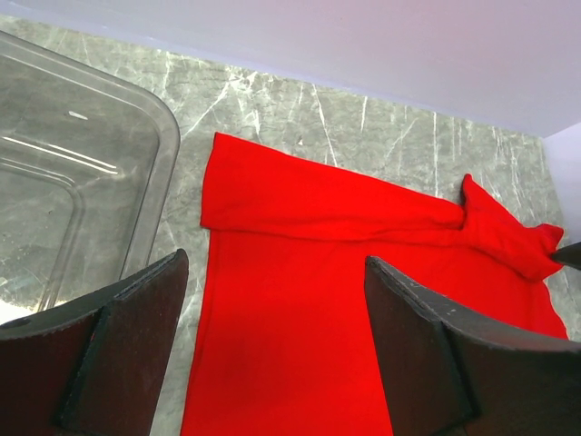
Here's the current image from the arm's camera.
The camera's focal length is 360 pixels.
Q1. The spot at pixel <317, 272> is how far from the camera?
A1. approximately 410 mm

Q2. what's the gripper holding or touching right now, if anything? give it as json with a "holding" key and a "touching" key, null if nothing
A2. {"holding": null, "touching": null}

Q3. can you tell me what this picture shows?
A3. a wrist camera view of two dark gripper fingers over a red cloth with a folded edge, spread on a gray mottled surface beside a clear plastic container, with a pale wall behind.

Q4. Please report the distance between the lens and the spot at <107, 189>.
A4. approximately 333 mm

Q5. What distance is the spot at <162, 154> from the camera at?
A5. approximately 288 mm

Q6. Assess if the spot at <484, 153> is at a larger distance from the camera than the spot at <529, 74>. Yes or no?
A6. yes

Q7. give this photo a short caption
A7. red cloth beside a clear plastic container

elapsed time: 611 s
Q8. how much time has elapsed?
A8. 611 s

